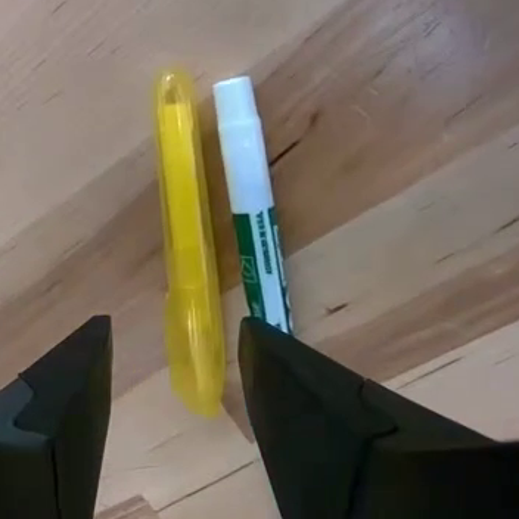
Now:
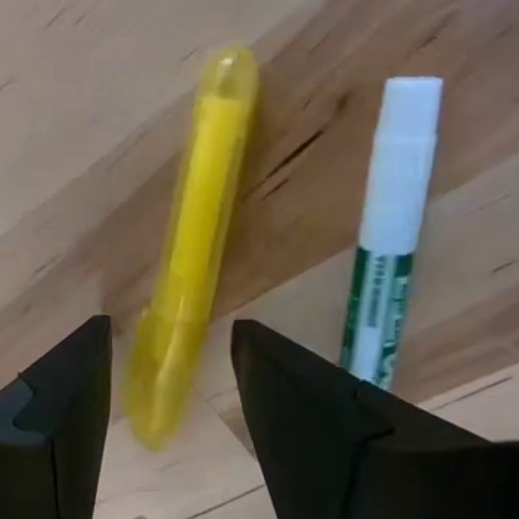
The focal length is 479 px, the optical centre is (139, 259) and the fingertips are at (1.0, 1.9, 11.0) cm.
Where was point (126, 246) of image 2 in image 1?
[139, 232]
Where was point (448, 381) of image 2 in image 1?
[409, 360]
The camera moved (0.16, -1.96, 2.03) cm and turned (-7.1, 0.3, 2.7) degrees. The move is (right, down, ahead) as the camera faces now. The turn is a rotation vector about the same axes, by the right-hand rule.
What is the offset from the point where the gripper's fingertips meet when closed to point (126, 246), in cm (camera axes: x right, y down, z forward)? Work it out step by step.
Same point in image 1: (139, 232)
Lens distortion: small
Corrected for the turn = (139, 232) rotated by (7.1, -0.3, -2.7) degrees = (134, 172)
Disparity in y = 172 - 246 = -74 px
Pixels from centre = 172 - 259 = -87 px
Depth = (focal length · move down - pixels from centre · move ahead) / disparity = (479 · (-1.96) - (-87) · 2.03) / (-74) = (-938.84 - (-176.61)) / (-74) = -762.23 / (-74) = 10.3 cm
Right of the camera = (x - centre x) · depth / focal length = (126 - 139) · 10.3 / 479 = -0.3 cm
Down from the camera = (y - centre y) · depth / focal length = (246 - 259) · 10.3 / 479 = -0.3 cm
Offset = (right, down, depth) - fingertips = (-0.3, -0.3, 10.3) - (1.0, 1.9, 11.0) = (-1.3, -2.2, -0.7) cm
If I closed now, would that point be between the fingertips? no
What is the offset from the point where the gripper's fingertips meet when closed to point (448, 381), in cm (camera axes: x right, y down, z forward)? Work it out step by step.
Same point in image 1: (409, 360)
Lens distortion: small
Corrected for the turn = (409, 360) rotated by (7.1, -0.3, -2.7) degrees = (404, 287)
Disparity in y = 287 - 381 = -94 px
Pixels from centre = 287 - 259 = 28 px
Depth = (focal length · move down - pixels from centre · move ahead) / disparity = (479 · (-1.96) - 28 · 2.03) / (-94) = (-938.84 - 56.84) / (-94) = -995.68 / (-94) = 10.6 cm
Right of the camera = (x - centre x) · depth / focal length = (448 - 139) · 10.6 / 479 = 6.8 cm
Down from the camera = (y - centre y) · depth / focal length = (381 - 259) · 10.6 / 479 = 2.7 cm
Offset = (right, down, depth) - fingertips = (6.8, 2.7, 10.6) - (1.0, 1.9, 11.0) = (5.8, 0.8, -0.4) cm
If I closed now, would that point be between the fingertips? no
